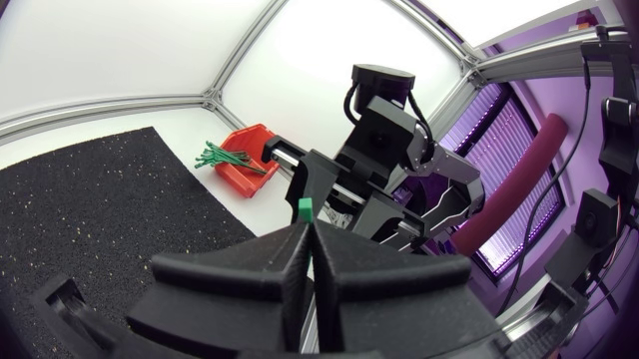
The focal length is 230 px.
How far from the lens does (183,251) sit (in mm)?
333

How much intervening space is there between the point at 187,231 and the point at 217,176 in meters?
0.228

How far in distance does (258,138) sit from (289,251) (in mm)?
692

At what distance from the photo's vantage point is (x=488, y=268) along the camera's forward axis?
7.397ft

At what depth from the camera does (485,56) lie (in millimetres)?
495

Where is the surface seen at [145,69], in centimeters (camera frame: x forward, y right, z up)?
(47.3, -46.3, 26.3)

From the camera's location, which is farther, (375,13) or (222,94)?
(222,94)

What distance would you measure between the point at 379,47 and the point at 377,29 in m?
0.068

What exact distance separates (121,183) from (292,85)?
636mm

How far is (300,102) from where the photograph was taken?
794 mm

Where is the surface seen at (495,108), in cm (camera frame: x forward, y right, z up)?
(189.1, 212.2, 62.3)

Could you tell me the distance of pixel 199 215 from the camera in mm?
421

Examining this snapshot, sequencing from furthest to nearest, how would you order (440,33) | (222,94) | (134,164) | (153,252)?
(222,94)
(440,33)
(134,164)
(153,252)

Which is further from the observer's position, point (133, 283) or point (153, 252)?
point (153, 252)

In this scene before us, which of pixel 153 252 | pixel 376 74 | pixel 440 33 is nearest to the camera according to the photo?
pixel 376 74

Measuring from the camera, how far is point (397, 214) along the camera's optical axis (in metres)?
0.155

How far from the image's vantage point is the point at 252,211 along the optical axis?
564 millimetres

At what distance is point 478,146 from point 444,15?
2222 mm

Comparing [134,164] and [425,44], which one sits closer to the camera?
[134,164]

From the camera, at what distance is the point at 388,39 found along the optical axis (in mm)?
663

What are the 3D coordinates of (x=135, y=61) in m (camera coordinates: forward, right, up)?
(0.419, -0.460, 0.267)

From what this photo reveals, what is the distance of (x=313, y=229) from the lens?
94mm

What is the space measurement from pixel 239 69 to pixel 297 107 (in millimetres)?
289
